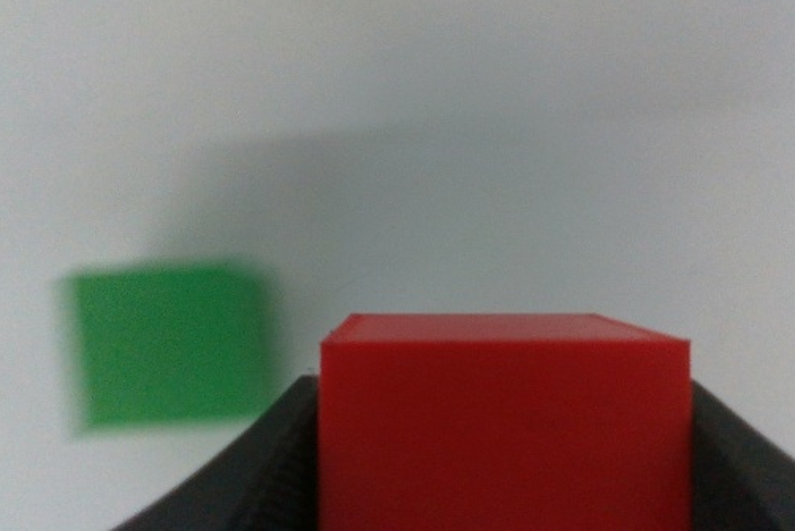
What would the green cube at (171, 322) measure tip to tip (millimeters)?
64mm
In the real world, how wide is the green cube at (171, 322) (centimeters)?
4.3cm
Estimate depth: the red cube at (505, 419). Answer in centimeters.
9.7cm
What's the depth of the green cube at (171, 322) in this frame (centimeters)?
20.4cm
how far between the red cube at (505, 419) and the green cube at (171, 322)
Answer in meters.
0.137m
